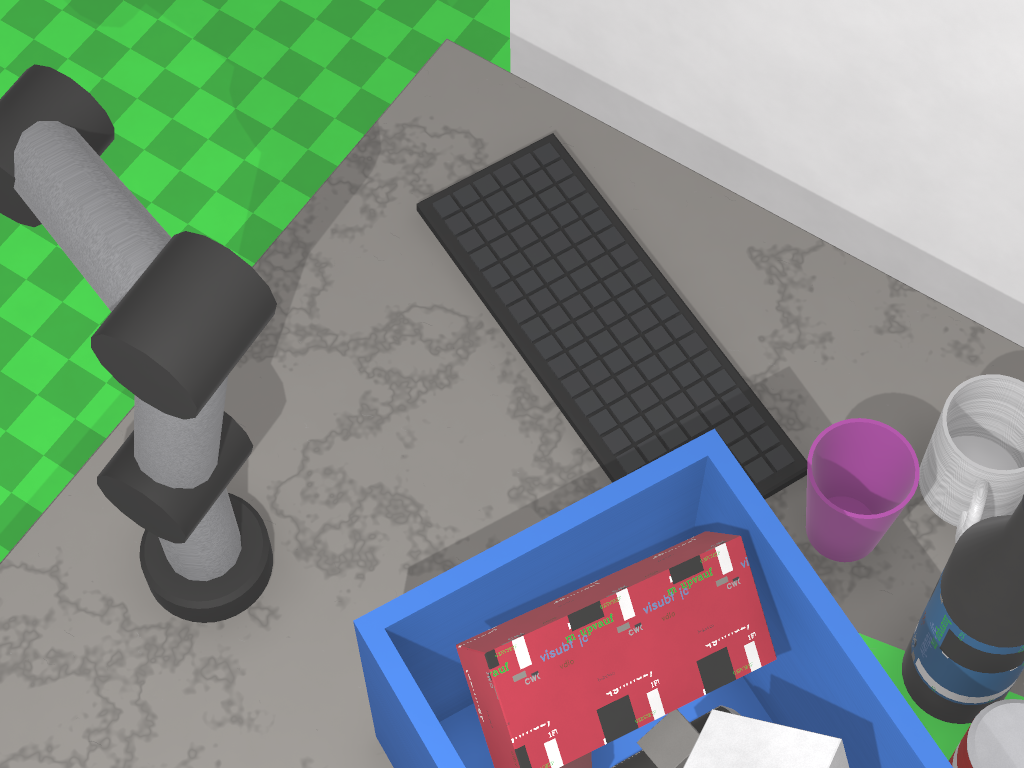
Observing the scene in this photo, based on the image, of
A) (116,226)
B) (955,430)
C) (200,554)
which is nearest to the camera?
(116,226)

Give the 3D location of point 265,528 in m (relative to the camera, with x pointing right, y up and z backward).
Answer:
(-0.178, -0.104, -1.451)

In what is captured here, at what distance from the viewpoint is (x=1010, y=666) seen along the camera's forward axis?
131.6 centimetres

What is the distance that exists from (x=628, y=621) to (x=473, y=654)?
9.8cm

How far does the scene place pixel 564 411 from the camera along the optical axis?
1.520 meters

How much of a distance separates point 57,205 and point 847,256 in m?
0.671

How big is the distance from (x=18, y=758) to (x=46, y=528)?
0.176m

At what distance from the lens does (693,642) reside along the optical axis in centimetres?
122.6

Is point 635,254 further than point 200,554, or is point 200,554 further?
point 635,254

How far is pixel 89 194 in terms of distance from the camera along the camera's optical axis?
3.888 feet

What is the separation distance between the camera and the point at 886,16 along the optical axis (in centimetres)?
153.0

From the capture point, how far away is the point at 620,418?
1.509m

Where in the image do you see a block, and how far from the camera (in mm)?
(670,741), 1213 mm

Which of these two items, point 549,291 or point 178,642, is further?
point 549,291

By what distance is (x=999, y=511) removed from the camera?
4.781ft

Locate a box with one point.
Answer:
(617,653)

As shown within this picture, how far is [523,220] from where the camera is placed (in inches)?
62.72

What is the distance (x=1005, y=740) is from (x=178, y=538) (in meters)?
0.549

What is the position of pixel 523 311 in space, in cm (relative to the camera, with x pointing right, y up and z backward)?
(0.9, 5.6, -155.3)
